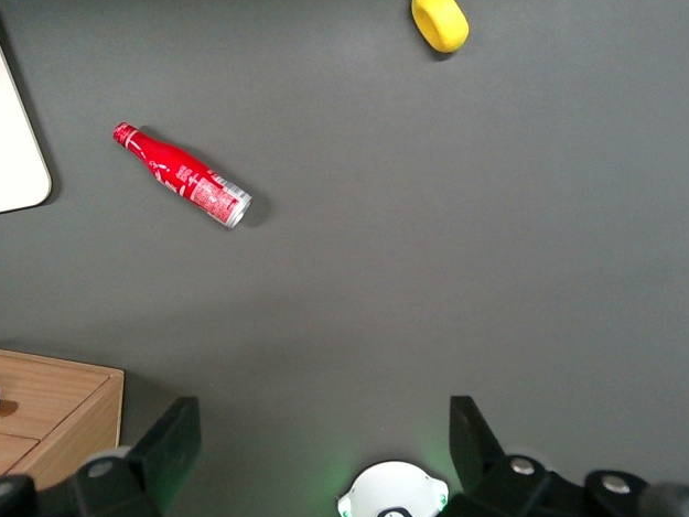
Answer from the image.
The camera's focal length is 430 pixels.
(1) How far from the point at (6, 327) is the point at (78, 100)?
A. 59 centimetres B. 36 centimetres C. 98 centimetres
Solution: B
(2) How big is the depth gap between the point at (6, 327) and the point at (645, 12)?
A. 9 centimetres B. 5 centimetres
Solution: A
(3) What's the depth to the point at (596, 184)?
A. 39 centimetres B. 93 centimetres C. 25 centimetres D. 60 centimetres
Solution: D
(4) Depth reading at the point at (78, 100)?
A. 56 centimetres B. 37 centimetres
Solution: A
